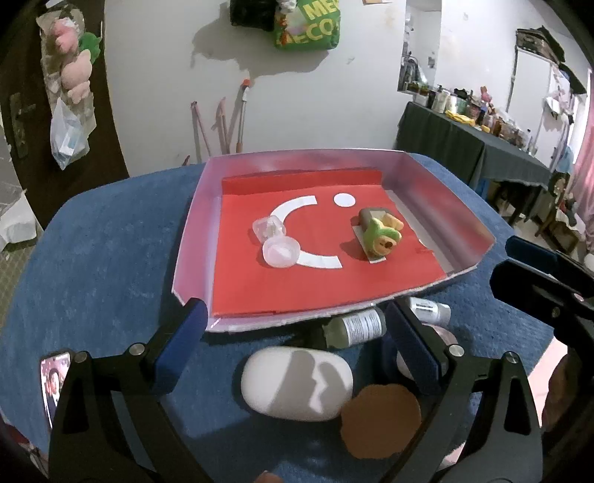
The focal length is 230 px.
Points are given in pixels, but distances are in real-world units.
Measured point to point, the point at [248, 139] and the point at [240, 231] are 113 cm apart.
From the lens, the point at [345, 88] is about 110 cm away.
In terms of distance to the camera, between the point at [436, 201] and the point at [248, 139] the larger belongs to the point at [248, 139].
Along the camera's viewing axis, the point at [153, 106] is 96 cm out.
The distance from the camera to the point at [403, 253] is 25 cm.
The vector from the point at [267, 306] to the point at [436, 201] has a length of 27 cm.
